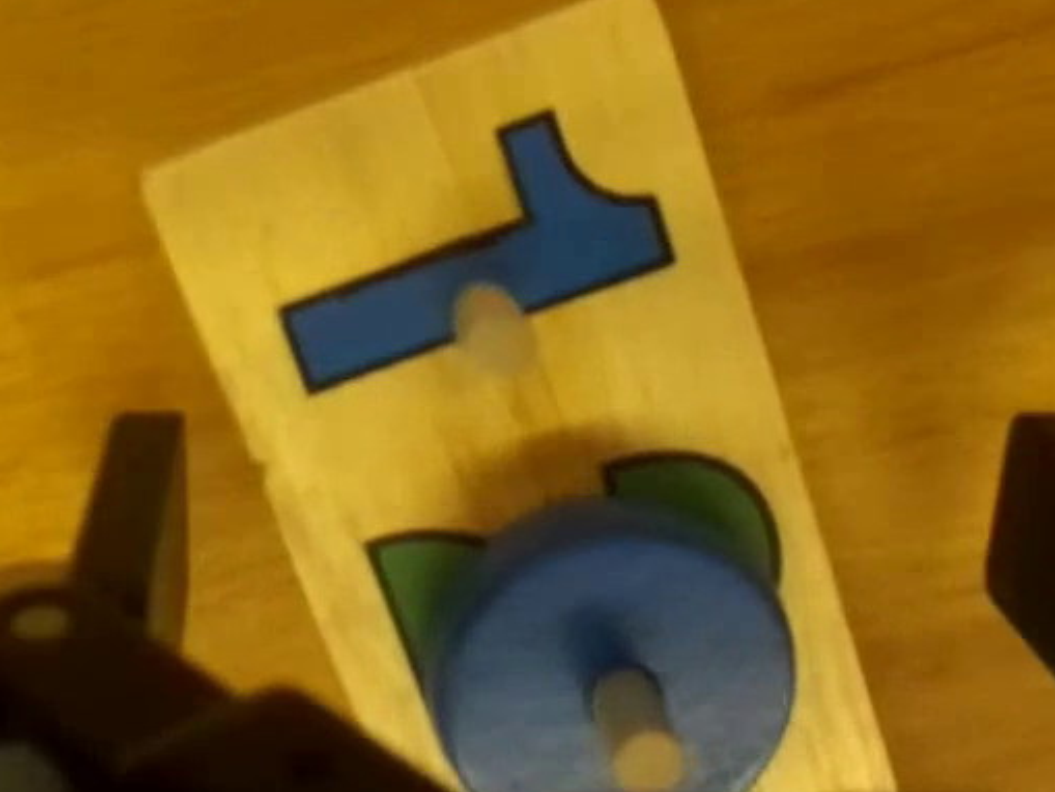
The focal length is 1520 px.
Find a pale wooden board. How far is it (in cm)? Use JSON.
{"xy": [440, 442], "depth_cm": 16.3}
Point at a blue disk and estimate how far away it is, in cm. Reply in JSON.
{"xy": [606, 587], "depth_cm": 15.4}
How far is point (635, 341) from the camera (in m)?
0.161
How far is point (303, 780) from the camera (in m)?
0.089
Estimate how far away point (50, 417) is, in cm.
16.5
